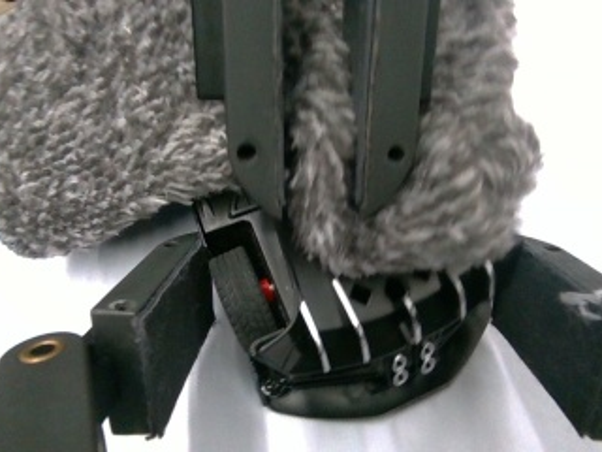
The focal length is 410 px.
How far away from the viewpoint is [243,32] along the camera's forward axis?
0.056 m

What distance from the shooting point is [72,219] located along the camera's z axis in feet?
0.307

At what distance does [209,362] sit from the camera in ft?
0.347

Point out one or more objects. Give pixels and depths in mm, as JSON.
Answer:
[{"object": "black toy car", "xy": [339, 347], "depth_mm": 77}]

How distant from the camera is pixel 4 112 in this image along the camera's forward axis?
85 millimetres

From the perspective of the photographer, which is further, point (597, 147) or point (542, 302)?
point (597, 147)

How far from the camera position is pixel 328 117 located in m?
0.062

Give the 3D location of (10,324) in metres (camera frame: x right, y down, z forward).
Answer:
(-0.079, 0.027, 0.114)

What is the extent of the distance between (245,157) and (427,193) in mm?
29

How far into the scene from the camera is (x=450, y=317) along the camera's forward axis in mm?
80

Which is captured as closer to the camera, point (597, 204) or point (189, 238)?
point (189, 238)

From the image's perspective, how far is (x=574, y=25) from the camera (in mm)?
177

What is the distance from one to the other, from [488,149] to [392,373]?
4.5 cm

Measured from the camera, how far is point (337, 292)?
0.253 feet

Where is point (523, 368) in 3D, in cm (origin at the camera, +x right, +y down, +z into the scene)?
(5.7, 3.6, 10.2)

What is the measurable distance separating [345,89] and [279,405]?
0.203 feet
